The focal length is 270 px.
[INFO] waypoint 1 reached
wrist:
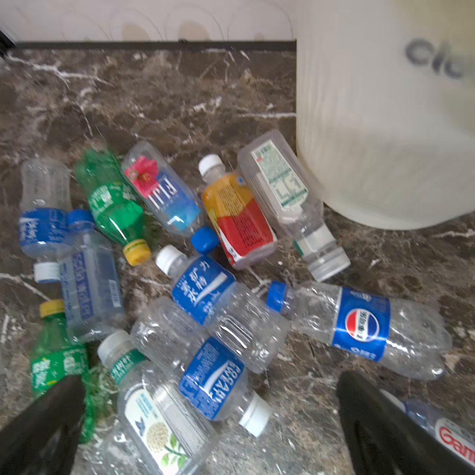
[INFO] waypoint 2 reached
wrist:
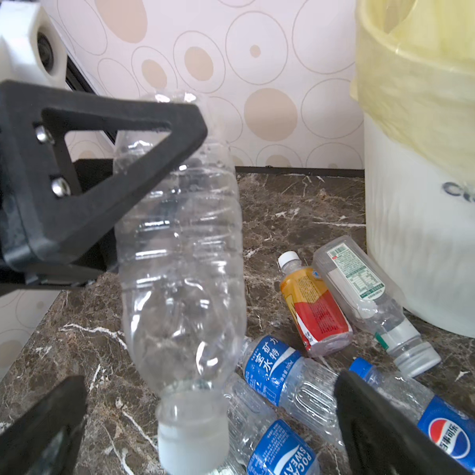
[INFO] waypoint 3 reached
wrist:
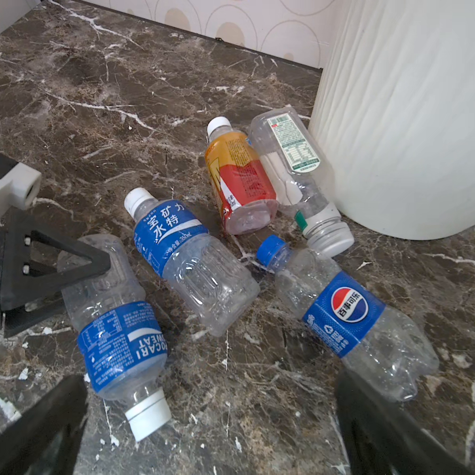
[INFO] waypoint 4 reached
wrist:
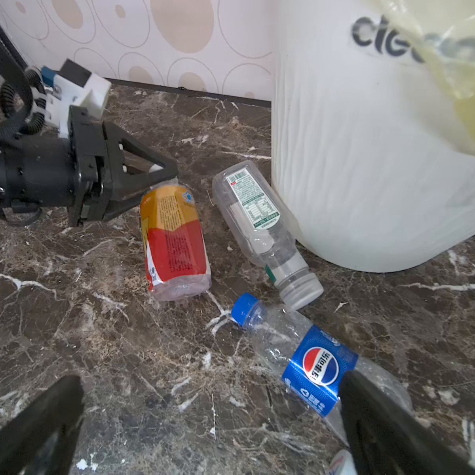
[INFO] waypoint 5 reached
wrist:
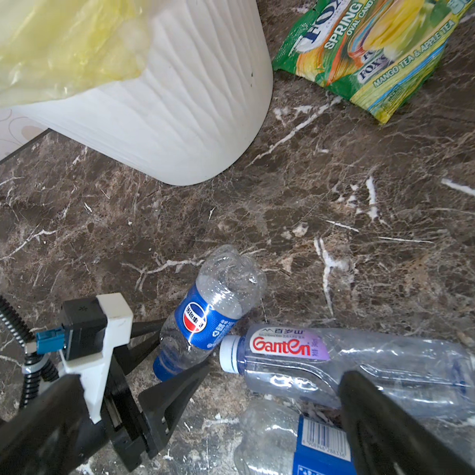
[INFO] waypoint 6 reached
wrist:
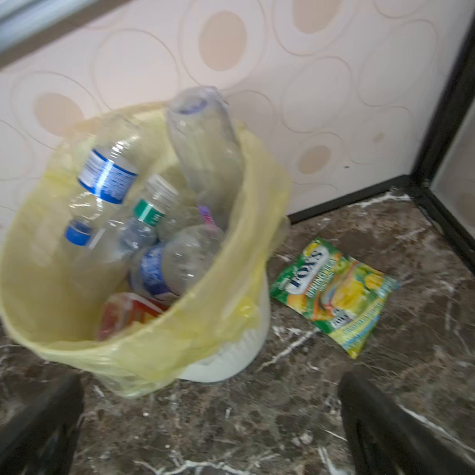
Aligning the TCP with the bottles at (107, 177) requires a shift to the left.
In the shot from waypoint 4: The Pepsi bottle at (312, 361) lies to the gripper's right.
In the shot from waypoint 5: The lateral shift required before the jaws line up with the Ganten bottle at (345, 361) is 10 cm right.
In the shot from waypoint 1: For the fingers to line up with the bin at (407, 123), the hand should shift 11 cm right.
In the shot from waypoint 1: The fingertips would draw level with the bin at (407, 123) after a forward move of 9 cm.
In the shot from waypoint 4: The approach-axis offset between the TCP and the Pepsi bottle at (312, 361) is 9 cm.
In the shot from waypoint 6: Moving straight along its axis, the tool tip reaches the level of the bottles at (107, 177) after 23 cm.
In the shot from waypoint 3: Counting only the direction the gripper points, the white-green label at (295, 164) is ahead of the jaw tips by 21 cm.
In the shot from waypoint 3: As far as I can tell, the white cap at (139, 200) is 27 cm from the camera.
